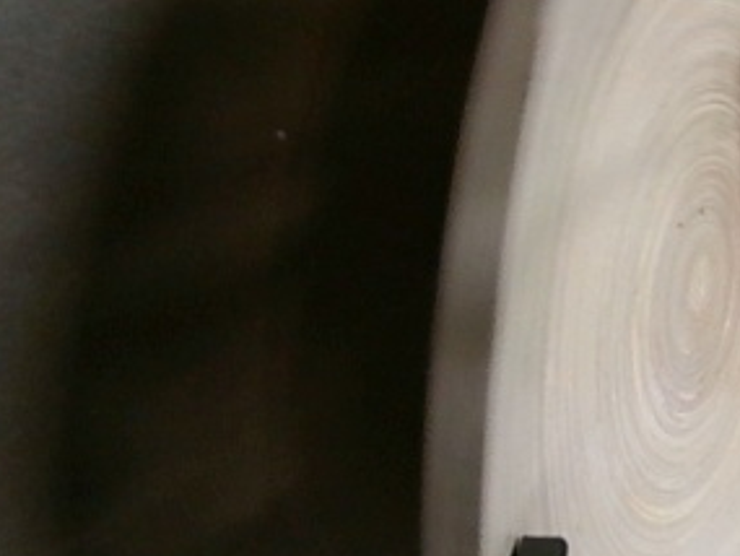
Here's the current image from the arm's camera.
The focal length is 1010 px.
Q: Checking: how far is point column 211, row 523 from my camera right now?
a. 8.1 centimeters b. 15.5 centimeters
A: b
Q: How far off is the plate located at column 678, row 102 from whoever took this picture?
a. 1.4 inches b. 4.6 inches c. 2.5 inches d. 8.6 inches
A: d
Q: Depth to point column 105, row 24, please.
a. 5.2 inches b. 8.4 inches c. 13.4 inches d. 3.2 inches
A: a
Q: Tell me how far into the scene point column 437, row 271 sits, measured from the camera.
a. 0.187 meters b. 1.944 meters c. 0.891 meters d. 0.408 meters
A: a
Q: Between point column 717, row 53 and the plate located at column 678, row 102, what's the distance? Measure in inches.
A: 0.9 inches
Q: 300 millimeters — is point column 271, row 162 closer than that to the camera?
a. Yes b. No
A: a
